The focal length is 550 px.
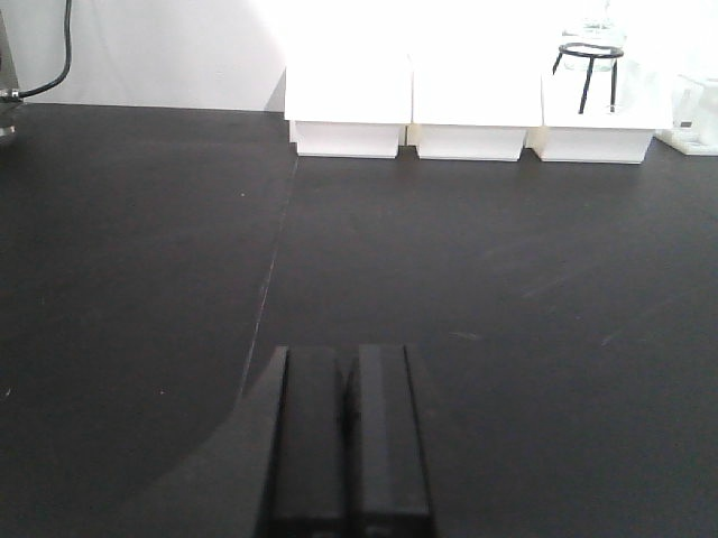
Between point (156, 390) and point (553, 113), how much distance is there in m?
0.553

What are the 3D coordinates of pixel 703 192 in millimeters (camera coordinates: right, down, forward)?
(411, -59, 630)

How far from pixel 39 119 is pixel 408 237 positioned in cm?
59.8

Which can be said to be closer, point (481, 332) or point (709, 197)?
point (481, 332)

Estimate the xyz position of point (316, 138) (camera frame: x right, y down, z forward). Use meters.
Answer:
(-0.032, -0.132, 0.690)

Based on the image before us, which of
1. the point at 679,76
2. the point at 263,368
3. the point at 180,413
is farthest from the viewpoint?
the point at 679,76

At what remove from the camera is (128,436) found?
301 millimetres

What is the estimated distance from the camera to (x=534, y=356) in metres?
0.368

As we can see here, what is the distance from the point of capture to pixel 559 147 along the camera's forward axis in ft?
2.276

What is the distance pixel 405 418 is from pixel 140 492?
0.758 ft

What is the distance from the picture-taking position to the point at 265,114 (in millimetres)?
857

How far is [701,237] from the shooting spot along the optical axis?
1.743 feet

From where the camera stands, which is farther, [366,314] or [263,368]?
[366,314]

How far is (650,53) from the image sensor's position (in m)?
0.845

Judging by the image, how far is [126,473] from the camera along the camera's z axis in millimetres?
281

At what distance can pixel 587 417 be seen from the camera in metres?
0.323

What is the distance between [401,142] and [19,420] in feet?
1.792

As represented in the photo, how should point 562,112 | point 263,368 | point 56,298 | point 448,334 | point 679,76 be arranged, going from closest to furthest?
point 263,368, point 448,334, point 56,298, point 562,112, point 679,76

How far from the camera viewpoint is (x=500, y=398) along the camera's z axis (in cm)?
33.4

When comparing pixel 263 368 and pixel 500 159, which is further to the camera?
pixel 500 159

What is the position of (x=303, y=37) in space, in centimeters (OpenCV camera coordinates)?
(-5.8, -30.5, 82.0)

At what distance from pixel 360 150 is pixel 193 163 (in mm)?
205

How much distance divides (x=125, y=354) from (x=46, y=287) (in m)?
0.114
